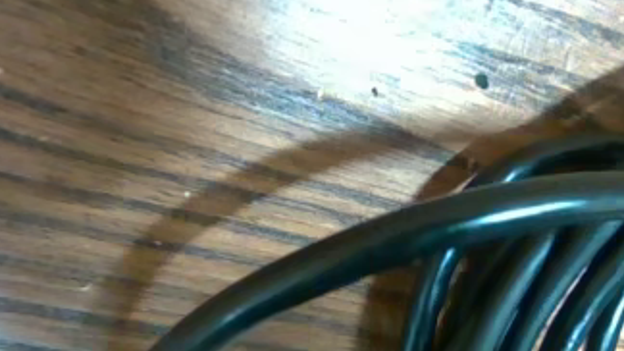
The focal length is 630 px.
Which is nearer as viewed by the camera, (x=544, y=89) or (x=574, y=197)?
(x=574, y=197)

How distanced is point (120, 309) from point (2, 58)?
1.28 inches

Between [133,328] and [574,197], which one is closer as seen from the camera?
[574,197]

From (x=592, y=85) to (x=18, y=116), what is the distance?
0.074 m

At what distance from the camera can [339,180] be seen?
0.086 meters

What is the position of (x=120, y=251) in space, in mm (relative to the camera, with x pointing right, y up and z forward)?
(-23, -10, 83)

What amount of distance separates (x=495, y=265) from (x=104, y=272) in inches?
1.99

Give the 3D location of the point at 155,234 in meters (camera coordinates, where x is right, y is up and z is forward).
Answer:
(-0.019, -0.008, 0.083)

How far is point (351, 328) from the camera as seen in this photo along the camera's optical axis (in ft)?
0.308

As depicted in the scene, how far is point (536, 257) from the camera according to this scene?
0.260 ft

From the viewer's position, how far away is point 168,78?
0.256 feet

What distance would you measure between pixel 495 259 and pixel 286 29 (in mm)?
40

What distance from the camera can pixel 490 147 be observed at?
0.088 metres

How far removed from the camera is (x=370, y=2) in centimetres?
7.9

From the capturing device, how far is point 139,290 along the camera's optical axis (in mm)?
85

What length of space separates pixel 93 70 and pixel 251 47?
0.017 m

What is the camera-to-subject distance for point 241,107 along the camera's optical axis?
3.16 inches

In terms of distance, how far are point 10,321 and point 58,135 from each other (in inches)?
0.97

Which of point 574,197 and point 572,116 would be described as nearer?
point 574,197

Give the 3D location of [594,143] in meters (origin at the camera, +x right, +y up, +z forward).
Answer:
(0.041, 0.005, 0.087)

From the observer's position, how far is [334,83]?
0.081 m
